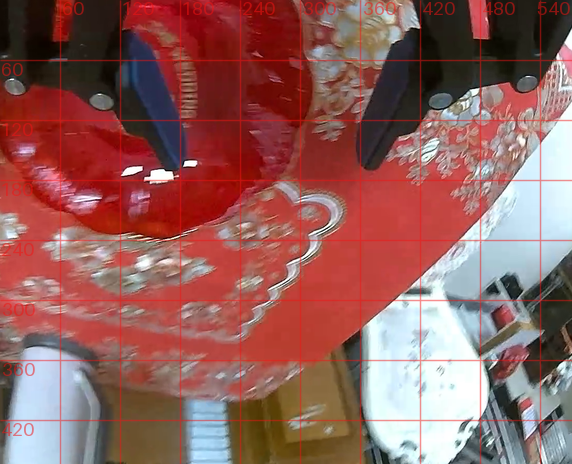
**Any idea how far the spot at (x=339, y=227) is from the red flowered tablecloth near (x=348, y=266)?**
About 6.9 cm

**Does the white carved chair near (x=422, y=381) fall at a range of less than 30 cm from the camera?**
Nope

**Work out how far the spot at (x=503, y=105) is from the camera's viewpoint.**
About 23.3 cm

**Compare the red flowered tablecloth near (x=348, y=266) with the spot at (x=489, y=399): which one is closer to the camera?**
The red flowered tablecloth near (x=348, y=266)

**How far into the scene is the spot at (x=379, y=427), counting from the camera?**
About 61.3 cm

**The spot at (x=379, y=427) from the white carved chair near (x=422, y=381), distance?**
About 21.3 cm

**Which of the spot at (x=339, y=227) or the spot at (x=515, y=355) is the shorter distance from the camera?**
The spot at (x=339, y=227)

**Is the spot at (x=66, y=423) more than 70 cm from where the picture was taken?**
Nope

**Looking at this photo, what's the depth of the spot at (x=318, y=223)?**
About 30.4 cm

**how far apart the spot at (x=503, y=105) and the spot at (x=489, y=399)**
About 257.3 cm

